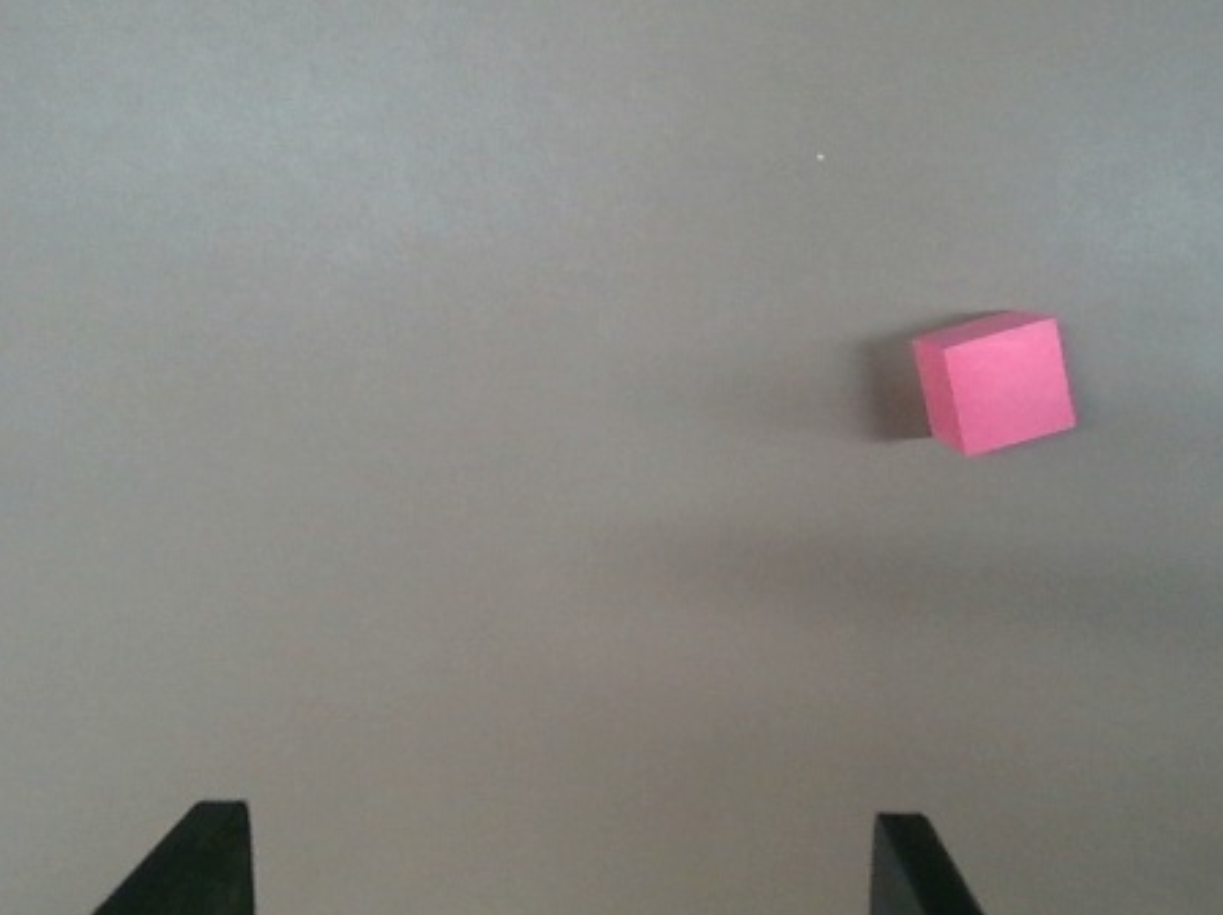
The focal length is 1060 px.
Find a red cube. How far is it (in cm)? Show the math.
Pixel: (992, 377)
Edge pixels: (980, 321), (1011, 445)
Apparent size = √((1011 − 980)² + (445 − 321)²) = 128 px
Real size ≈ 6.8 cm
Distance from the camera = focal length × real size ÷ apparent size = 1060 × 6.8 ÷ 128 = 56.3 cm
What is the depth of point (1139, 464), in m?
0.611
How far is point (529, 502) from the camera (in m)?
0.616
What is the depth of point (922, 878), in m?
0.129
